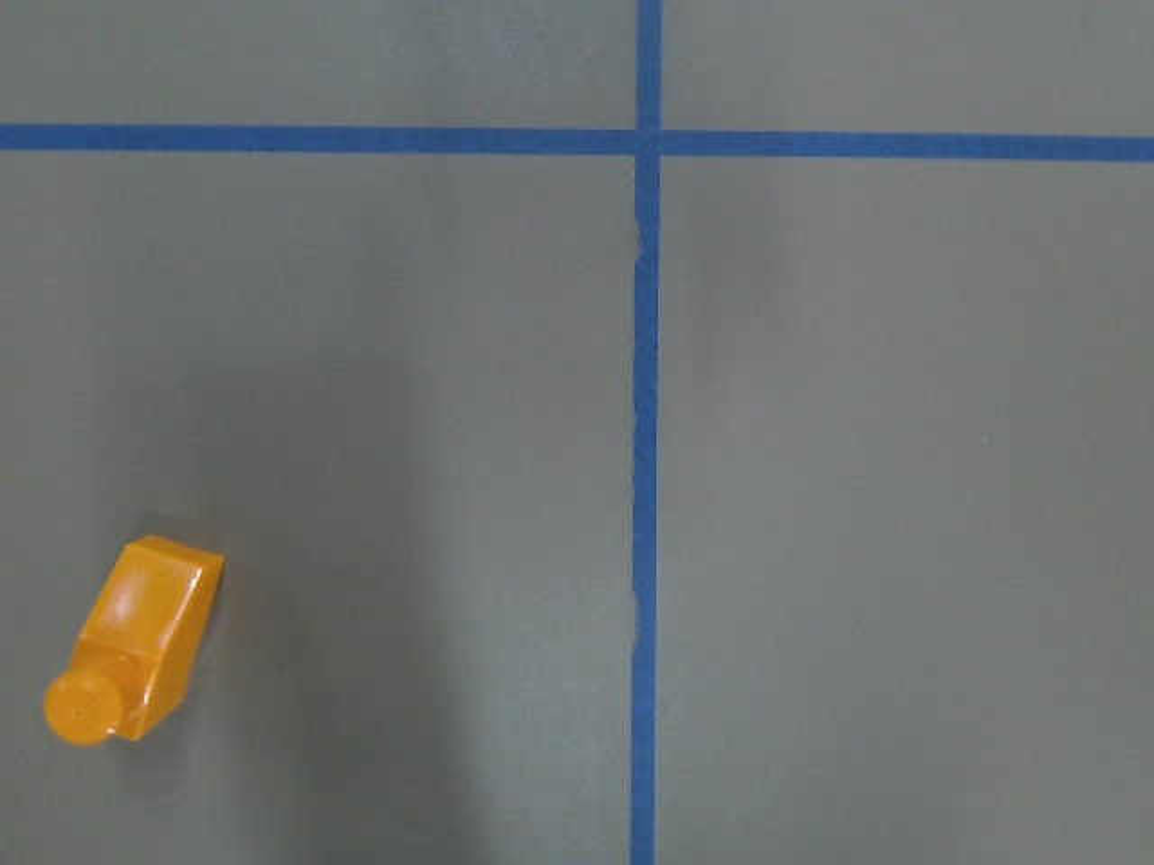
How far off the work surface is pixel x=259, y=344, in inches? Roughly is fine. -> 0 inches
